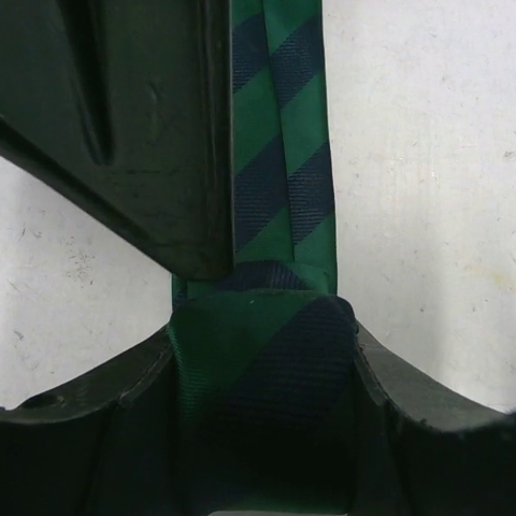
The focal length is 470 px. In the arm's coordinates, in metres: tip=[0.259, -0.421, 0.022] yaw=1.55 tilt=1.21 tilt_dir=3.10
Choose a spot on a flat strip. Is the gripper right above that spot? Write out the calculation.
Flat strip: at (283, 140)
Where the gripper would land: (270, 316)
Offset right in the picture ≈ 0.004 m
Offset up in the picture ≈ 0.063 m
Picture right, in the arm's axes = (cos(yaw), sin(yaw)) = (cos(1.55), sin(1.55)) = (0.021, 1.000)
Picture up, in the arm's axes = (-sin(yaw), cos(yaw)) = (-1.000, 0.021)
Move = offset right × picture right + offset up × picture up = 0.004 × (0.021, 1.000) + 0.063 × (-1.000, 0.021) = (-0.063, 0.005) m
New position = tip + move = (0.259, -0.421) + (-0.063, 0.005) = (0.196, -0.416) m
Length of the move = √((-0.063)² + 0.005²) = 0.063 m
Lined up (within 0.02 m)? 0.063 ≥ 0.02, so no
